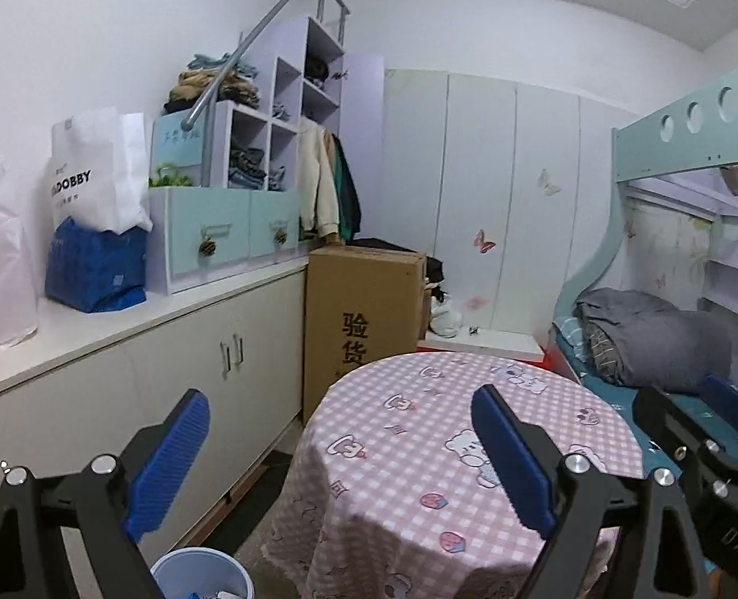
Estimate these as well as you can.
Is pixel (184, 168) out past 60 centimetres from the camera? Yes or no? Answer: yes
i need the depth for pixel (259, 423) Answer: around 121.5 centimetres
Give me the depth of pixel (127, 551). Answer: around 4.1 centimetres
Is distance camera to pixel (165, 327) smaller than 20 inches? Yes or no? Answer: no
